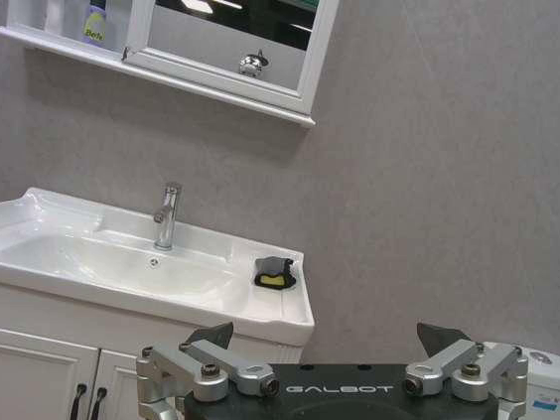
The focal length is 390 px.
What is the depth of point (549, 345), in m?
1.350
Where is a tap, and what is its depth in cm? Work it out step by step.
Location: (165, 215)
Edges: (159, 248), (170, 182)
Apparent size = sqrt((170 - 159)^2 + (248 - 182)^2) = 67 px
Real size ≈ 19.2 cm
Depth = focal length * real size / apparent size = 390 * 19.2 / 67 = 111.8 cm
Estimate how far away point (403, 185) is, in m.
1.181
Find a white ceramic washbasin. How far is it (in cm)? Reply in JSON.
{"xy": [64, 245], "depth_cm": 97.1}
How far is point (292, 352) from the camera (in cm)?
76.0
